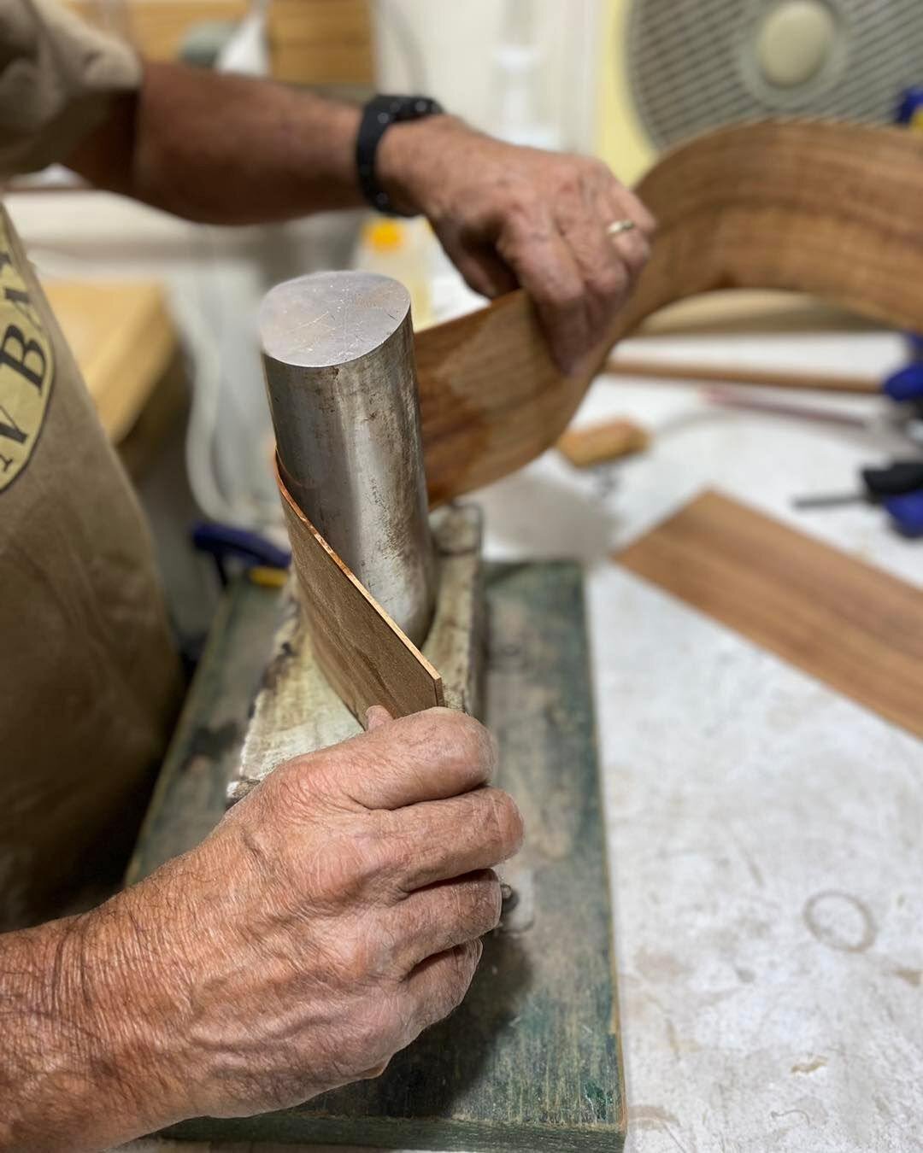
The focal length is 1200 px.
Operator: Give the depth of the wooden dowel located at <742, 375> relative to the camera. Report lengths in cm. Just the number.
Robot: 97.8
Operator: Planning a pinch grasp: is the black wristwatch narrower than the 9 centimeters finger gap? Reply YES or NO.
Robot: YES
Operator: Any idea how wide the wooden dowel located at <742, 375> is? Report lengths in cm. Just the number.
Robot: 1.3
